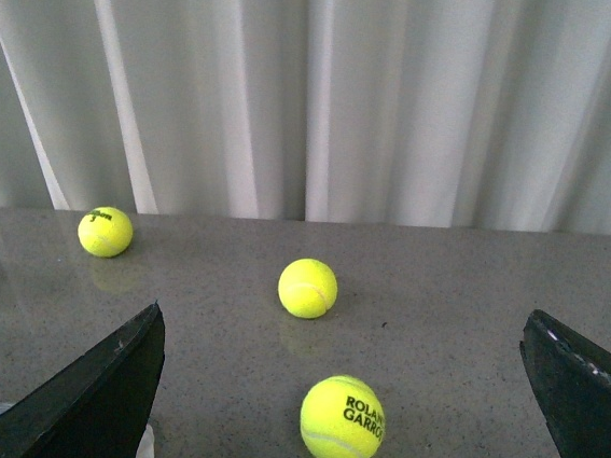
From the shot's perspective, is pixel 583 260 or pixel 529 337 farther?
pixel 583 260

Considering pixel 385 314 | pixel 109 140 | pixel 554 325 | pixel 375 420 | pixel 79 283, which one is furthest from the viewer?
pixel 109 140

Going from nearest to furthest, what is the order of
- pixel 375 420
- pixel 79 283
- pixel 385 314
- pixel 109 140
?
pixel 375 420 < pixel 385 314 < pixel 79 283 < pixel 109 140

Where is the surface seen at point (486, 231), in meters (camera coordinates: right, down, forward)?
(0.289, 0.003, 0.687)

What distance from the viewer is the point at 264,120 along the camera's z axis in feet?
2.017

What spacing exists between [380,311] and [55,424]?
1.558ft

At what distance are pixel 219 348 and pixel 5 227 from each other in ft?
1.498

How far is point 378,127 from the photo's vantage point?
635 millimetres

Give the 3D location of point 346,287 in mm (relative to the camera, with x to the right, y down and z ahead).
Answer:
(53, 75, 556)

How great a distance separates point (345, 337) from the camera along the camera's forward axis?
47.8cm

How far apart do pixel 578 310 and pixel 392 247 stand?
0.805ft

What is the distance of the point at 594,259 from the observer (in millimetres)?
621

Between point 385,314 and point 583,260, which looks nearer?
point 385,314

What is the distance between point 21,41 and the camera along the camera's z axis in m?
0.561

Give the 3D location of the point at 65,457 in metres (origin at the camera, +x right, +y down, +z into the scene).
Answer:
(-0.037, 0.035, 0.066)

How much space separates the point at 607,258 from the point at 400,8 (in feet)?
1.516

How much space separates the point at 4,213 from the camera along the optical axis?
0.713 m

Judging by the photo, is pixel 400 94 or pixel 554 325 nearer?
pixel 554 325

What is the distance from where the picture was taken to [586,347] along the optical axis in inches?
3.31

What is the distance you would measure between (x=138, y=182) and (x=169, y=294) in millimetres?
235

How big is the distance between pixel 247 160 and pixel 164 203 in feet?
0.556

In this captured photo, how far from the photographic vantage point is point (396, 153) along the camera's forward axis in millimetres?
658

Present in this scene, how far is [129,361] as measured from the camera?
82 mm
